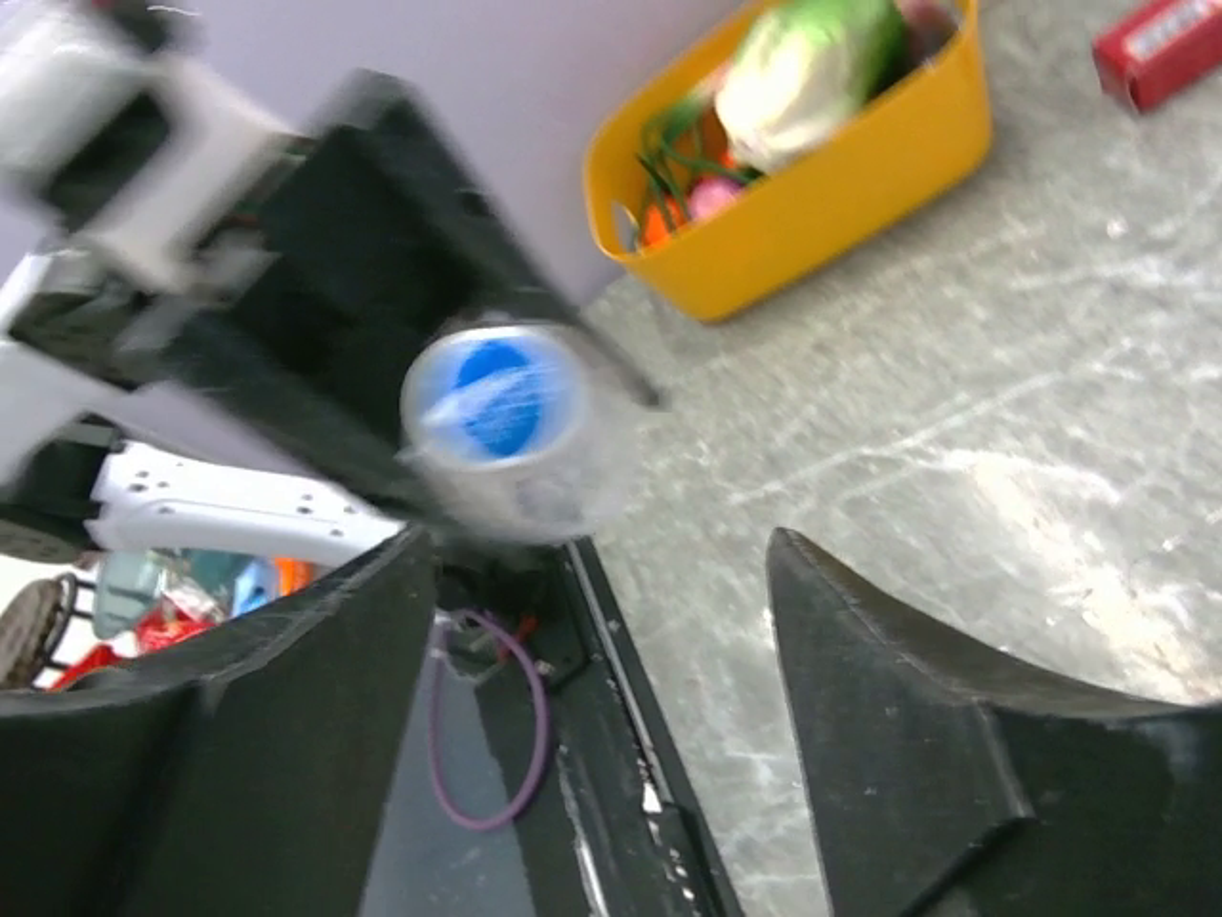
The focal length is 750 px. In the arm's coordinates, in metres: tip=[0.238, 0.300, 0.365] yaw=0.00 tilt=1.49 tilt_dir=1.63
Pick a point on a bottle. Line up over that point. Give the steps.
Bottle: at (537, 467)
Going straight down, the gripper lands at: (1009, 802)
Gap right in the picture ≈ -0.048 m
Gap up in the picture ≈ 0.053 m
Picture right, in the arm's axes = (cos(yaw), sin(yaw)) = (cos(0.00), sin(0.00)) = (1.000, 0.000)
Picture up, in the arm's axes = (-sin(yaw), cos(yaw)) = (0.000, 1.000)
Move = gap right · picture right + gap up · picture up = -0.048 · (1.000, 0.000) + 0.053 · (0.000, 1.000) = (-0.048, 0.053) m
Goal = tip + move = (0.238, 0.300) + (-0.048, 0.053) = (0.190, 0.353) m
Distance to move = √((-0.048)² + 0.053²) = 0.072 m
Lined up already (within 0.02 m)? 0.072 ≥ 0.02, so no
